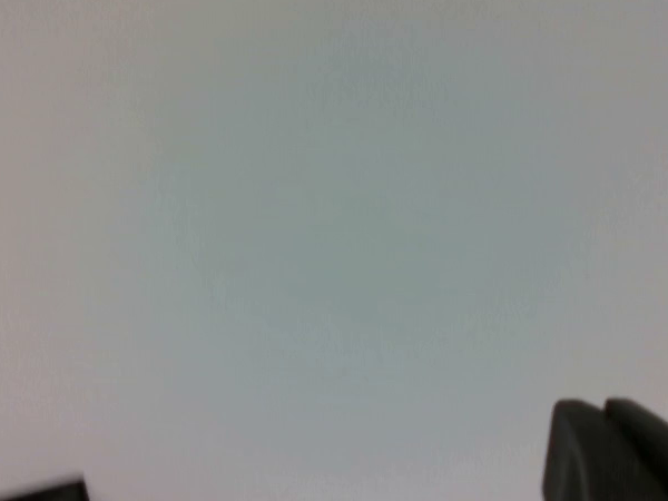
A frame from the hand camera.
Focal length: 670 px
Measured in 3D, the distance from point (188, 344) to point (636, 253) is twenty-four centimetres.
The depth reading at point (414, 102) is thirty-five centimetres.
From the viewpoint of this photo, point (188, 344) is thirty-seven centimetres away.
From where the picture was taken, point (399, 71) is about thirty-five centimetres away.
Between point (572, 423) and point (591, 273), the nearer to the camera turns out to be point (572, 423).
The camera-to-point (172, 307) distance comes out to thirty-six centimetres.
